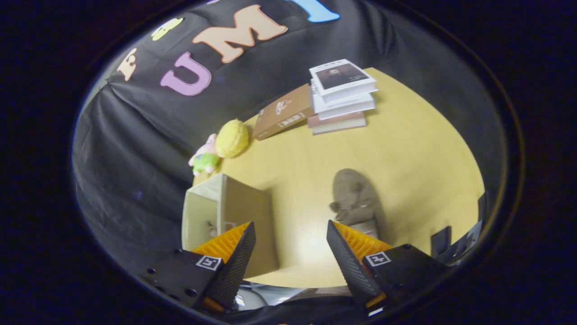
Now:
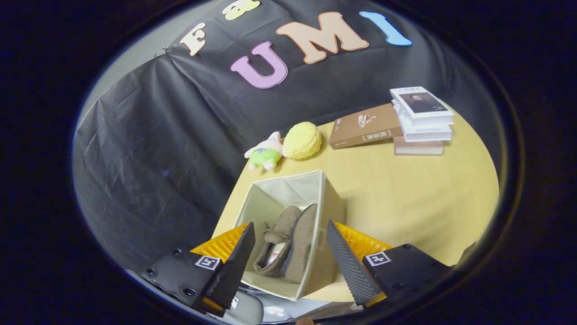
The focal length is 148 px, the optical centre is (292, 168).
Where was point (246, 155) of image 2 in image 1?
[190, 163]
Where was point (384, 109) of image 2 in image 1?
[300, 91]
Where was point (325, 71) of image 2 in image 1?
[246, 65]
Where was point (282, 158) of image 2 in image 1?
[220, 158]
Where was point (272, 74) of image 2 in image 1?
[197, 81]
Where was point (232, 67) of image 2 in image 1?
[162, 83]
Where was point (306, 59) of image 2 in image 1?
[224, 59]
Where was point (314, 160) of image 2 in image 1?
[245, 154]
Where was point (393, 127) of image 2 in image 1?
[304, 109]
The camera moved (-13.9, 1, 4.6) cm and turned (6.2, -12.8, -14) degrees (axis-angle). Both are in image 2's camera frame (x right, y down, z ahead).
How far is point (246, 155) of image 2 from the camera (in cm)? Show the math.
Match in image 1: (190, 163)
Lens distortion: too large to triangulate
Depth: about 72.8 cm
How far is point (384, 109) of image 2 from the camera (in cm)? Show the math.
Match in image 1: (300, 91)
Lens distortion: too large to triangulate
Depth: about 45.8 cm
